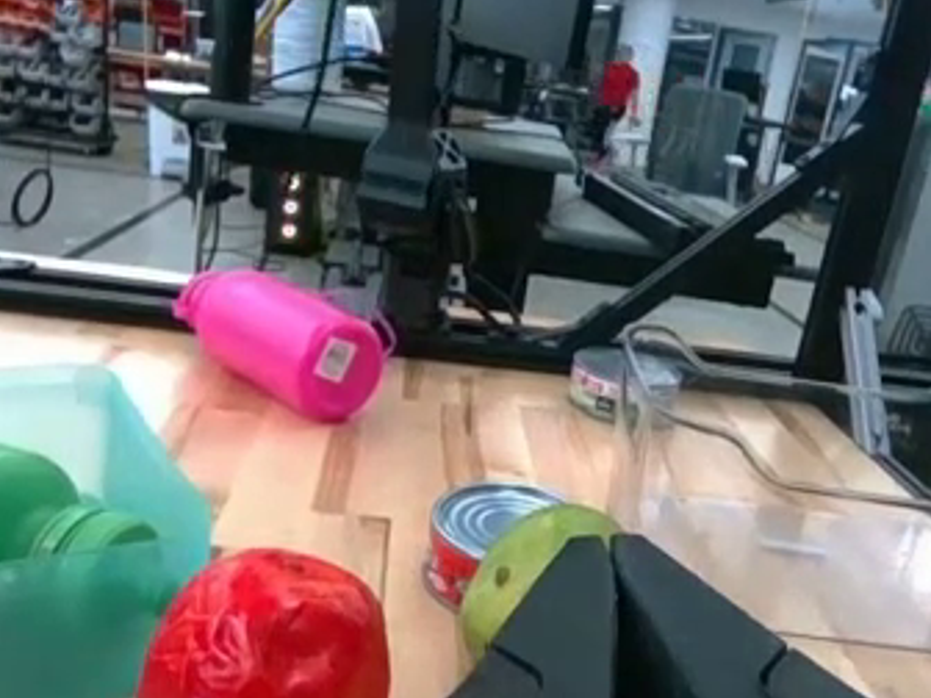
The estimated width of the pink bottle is 6.8 centimeters.
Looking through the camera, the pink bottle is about 58.4 centimeters away.
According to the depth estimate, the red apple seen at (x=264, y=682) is 26.2 centimeters from the camera.
